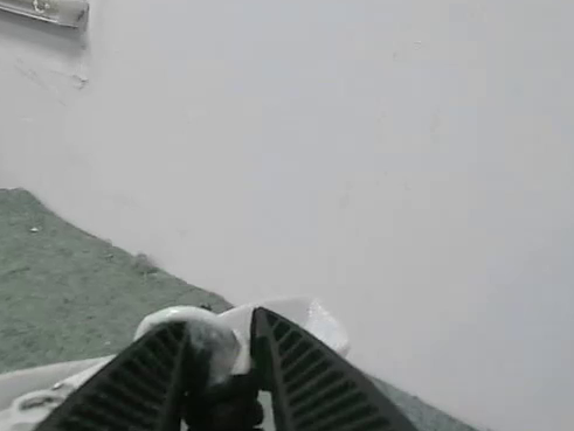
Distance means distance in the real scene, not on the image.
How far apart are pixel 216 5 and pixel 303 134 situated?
0.173 meters

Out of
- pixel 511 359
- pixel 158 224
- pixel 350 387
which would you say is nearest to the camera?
pixel 350 387

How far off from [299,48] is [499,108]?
20.1 cm

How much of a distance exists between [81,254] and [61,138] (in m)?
0.190

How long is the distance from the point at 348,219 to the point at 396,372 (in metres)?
0.175

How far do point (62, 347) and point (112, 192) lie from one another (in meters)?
0.271

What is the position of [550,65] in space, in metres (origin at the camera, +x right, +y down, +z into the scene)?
(0.213, -0.122, 0.435)

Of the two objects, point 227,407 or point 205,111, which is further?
point 205,111

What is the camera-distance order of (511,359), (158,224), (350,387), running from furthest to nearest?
(158,224) → (511,359) → (350,387)

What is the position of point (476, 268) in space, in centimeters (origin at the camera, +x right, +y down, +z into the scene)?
(17.6, 4.9, 49.9)

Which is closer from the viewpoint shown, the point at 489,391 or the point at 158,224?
the point at 489,391

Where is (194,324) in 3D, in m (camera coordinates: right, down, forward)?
(-0.021, 0.025, 0.120)

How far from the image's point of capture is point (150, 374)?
0.101 metres

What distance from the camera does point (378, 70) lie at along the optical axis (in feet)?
1.644

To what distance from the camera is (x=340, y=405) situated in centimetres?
9.5

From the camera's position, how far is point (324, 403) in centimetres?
9.6

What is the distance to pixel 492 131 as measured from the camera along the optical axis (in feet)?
1.521

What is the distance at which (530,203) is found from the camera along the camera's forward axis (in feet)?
1.518

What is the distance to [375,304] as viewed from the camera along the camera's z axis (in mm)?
564

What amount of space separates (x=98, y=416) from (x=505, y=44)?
1.491 ft

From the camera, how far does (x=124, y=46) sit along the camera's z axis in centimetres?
64.8

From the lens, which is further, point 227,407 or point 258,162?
point 258,162

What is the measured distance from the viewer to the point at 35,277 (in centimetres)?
60.5
